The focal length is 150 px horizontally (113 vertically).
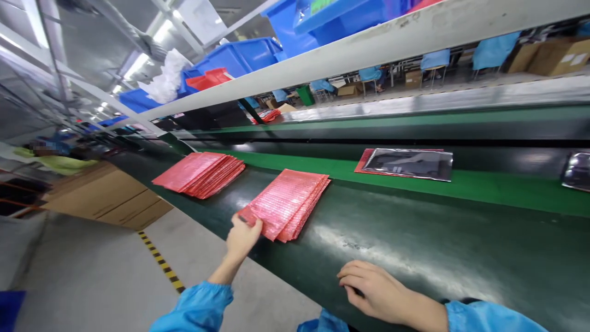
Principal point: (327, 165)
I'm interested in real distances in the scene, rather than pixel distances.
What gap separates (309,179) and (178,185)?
2.181 feet

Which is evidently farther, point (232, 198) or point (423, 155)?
point (232, 198)

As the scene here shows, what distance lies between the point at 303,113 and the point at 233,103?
988 mm

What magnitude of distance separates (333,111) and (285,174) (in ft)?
2.89

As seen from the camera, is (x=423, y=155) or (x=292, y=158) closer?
(x=423, y=155)

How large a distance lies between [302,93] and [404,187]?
3.88m

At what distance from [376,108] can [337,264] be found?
109.2cm

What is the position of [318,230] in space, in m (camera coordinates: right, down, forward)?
(-0.025, 0.249, 0.440)

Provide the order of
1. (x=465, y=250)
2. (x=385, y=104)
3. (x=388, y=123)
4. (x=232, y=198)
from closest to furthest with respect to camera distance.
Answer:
(x=465, y=250)
(x=232, y=198)
(x=388, y=123)
(x=385, y=104)

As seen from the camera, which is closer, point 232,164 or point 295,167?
point 295,167

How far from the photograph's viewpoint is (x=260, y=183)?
722 millimetres

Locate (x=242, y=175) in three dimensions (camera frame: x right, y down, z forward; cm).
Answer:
(-43.7, 7.6, 79.3)

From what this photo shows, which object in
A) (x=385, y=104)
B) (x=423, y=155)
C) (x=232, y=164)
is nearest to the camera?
(x=423, y=155)

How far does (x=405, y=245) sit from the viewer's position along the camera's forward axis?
1.166ft

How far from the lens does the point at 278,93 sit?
347.7cm

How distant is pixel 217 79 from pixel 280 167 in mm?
511

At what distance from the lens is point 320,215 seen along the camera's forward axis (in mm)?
477

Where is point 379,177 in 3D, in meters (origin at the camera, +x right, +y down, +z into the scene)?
(0.181, 0.061, 0.530)

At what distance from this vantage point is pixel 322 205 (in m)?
0.50

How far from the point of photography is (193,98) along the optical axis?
0.48 meters

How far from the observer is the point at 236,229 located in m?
0.40

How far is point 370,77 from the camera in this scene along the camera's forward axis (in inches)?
114.11

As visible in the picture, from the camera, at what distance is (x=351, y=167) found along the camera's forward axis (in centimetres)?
62.4
